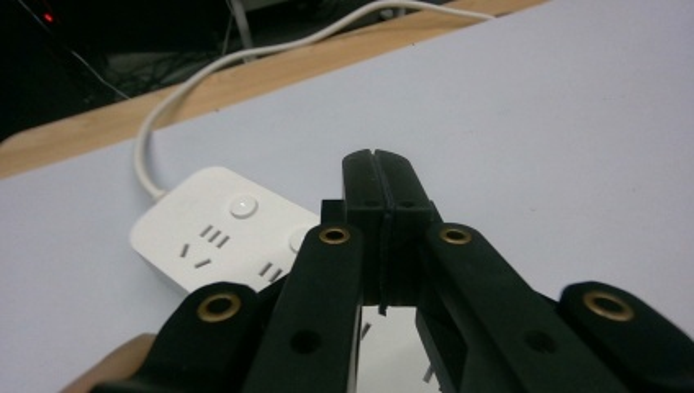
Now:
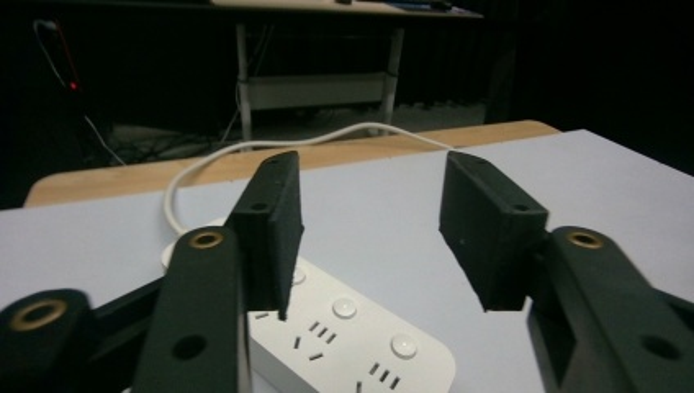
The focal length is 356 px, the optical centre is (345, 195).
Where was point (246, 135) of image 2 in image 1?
[246, 43]
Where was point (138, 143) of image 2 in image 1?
[137, 72]
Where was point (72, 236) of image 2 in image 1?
[36, 216]
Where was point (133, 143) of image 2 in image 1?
[132, 73]
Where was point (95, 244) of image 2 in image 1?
[64, 222]
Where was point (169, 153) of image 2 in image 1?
[171, 77]
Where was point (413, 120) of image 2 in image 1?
out of view
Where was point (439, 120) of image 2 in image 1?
out of view
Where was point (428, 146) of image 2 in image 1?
[460, 20]
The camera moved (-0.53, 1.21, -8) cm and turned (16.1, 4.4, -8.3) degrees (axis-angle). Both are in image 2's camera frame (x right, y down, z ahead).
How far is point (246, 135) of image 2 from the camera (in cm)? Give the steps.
In image 1: (246, 43)
Lens distortion: small
Corrected for the turn = (246, 43) rotated by (-16.1, -4.4, 8.3) degrees = (240, 135)
Parallax in x = 240 - 246 = -6 px, too small to triangulate
Depth by eye ≈ 173.6 cm
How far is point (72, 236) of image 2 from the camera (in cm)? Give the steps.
In image 1: (36, 216)
Lens distortion: small
Corrected for the turn = (36, 216) rotated by (-16.1, -4.4, 8.3) degrees = (-37, 272)
Parallax in x = -37 - 72 = -109 px
Pixels from centre = -37 - 345 = -382 px
Depth = (focal length * move right - pixels from centre * move ahead) / parallax = (356 * (-0.53) - (-382) * (-8)) / (-109) = (-188.68 - 3056) / (-109) = -3244.68 / (-109) = 29.8 cm
